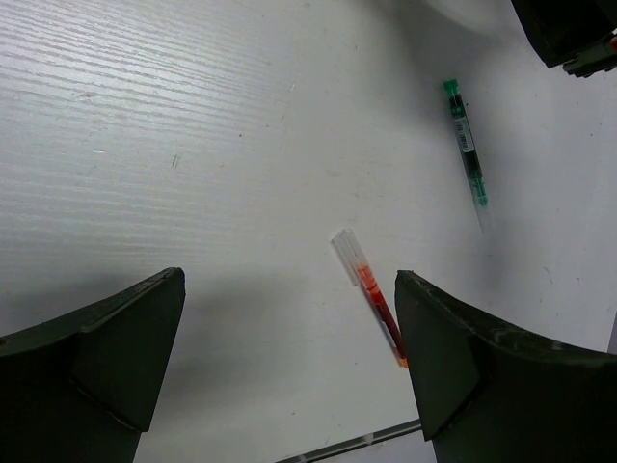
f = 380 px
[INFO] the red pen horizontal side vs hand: Right.
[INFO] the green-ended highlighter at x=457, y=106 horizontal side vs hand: Right.
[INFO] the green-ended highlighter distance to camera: 29.6 centimeters.
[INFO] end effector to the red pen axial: 8.2 centimeters.
